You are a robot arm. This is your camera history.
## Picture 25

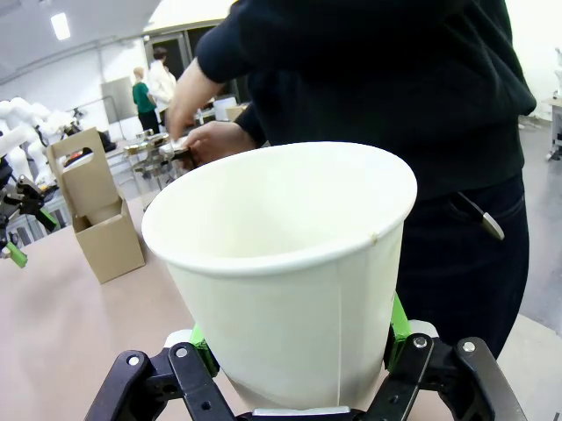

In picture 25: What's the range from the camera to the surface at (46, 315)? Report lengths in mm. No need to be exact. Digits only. 371
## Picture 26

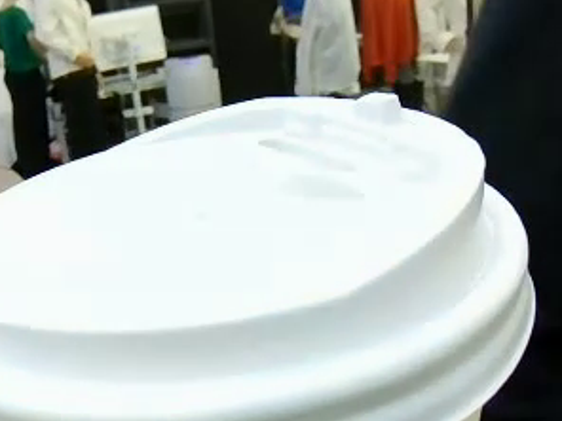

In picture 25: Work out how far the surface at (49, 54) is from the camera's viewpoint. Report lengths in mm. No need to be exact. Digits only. 4065
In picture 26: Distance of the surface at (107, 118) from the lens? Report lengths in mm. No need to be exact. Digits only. 4814
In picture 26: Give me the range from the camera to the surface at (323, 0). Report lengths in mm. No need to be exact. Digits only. 3628
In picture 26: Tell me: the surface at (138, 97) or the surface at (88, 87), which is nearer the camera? surface at (88, 87)
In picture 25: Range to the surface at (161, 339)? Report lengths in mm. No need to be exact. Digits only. 310
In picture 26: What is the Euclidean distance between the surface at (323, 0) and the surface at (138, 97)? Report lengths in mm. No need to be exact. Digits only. 2182
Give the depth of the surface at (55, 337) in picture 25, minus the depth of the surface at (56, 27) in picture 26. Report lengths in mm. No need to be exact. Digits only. -3722
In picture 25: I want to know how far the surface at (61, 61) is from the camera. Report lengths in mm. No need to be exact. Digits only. 4430
